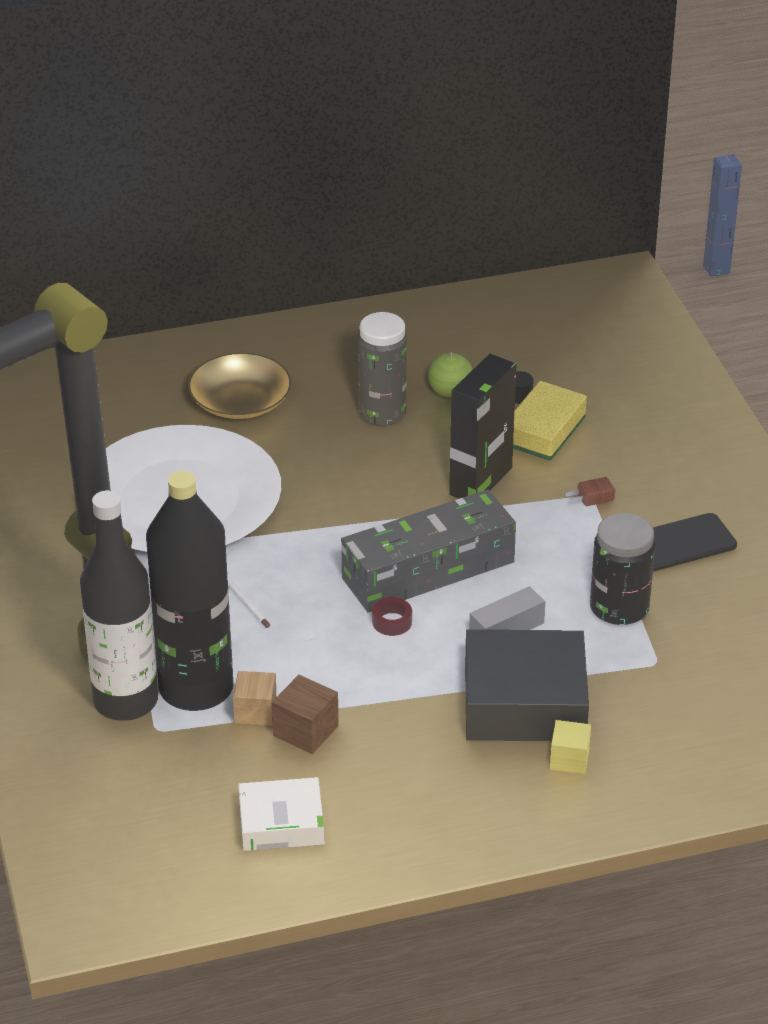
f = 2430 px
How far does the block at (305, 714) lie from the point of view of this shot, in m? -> roughly 2.74 metres
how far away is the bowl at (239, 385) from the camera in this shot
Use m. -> roughly 3.29 metres
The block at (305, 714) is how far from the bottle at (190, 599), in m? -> roughly 0.18 metres
